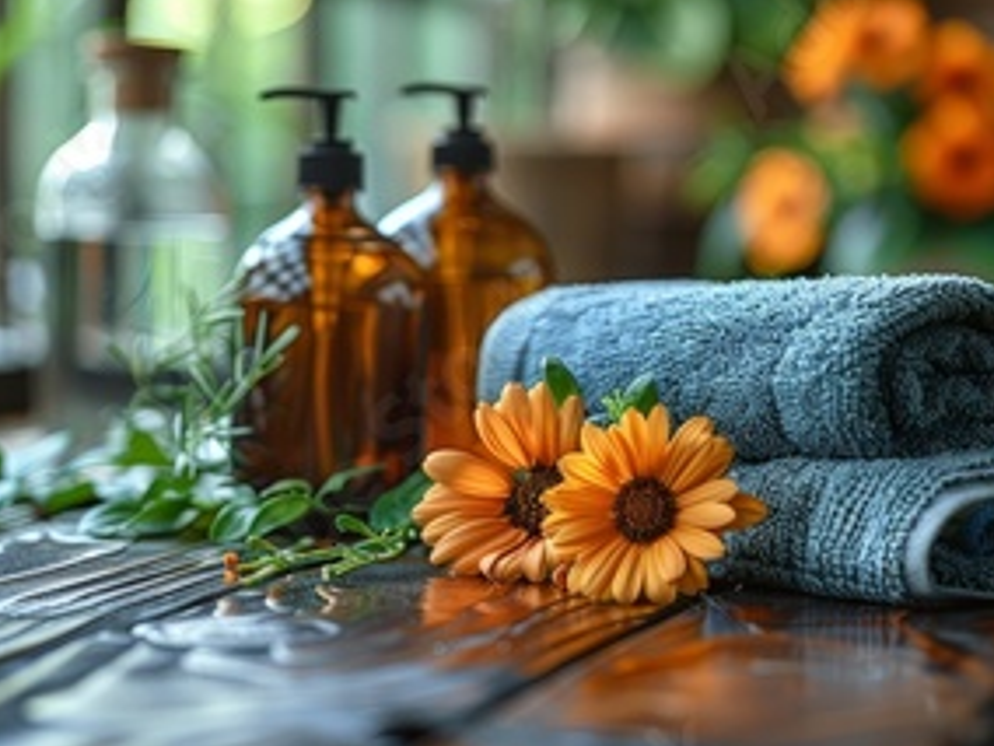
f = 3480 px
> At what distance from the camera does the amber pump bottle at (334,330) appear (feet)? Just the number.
4.5
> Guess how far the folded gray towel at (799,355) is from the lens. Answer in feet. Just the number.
4.0
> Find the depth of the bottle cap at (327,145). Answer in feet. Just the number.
4.6
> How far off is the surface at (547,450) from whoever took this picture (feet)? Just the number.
4.1
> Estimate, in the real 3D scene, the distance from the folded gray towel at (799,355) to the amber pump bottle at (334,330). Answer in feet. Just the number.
0.7
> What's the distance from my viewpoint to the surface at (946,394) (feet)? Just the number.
4.0
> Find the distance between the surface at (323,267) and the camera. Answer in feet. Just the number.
4.5
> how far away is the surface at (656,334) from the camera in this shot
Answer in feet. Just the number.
4.2
